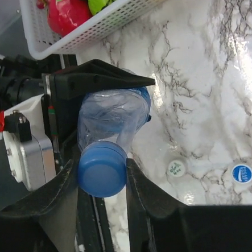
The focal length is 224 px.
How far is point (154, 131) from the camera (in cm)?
41.1
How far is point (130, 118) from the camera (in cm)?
22.2
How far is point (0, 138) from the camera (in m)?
0.156
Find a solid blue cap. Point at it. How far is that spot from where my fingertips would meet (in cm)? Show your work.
Where the fingertips would meet: pixel (103, 163), depth ≈ 14.9 cm
Solid blue cap: pixel (102, 166), depth ≈ 13.3 cm
Forward = object depth − fingertip depth = 13.3 − 14.9 = -1.6 cm
Right of the fingertips ≈ 0.0 cm
Down from the fingertips ≈ -0.1 cm
Distance = √(forward² + right² + down²) = √((-1.6)² + 0.0² + (-0.1)²) = 1.6 cm
